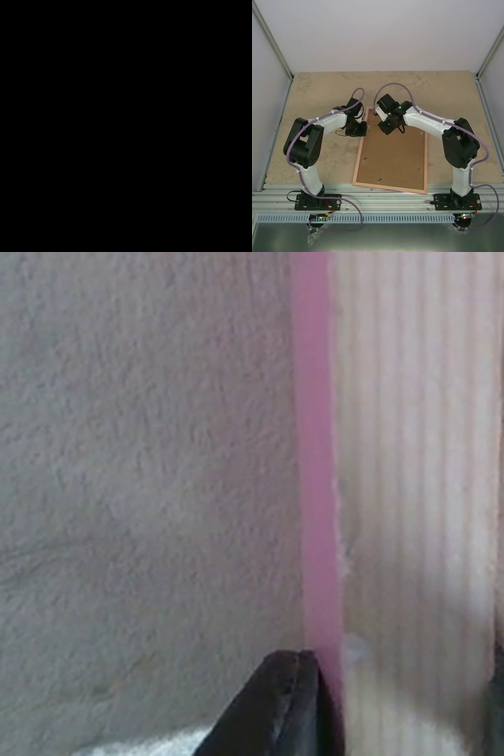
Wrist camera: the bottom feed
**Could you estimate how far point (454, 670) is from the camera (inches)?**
Approximately 3.1 in.

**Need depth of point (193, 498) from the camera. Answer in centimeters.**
I'd say 9.3 cm.

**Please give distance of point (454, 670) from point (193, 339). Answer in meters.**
Just about 0.041 m.

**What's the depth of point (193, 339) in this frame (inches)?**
About 3.4 in from the camera.

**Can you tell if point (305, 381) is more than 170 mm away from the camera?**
Nope.

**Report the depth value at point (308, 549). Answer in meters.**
Depth: 0.092 m.

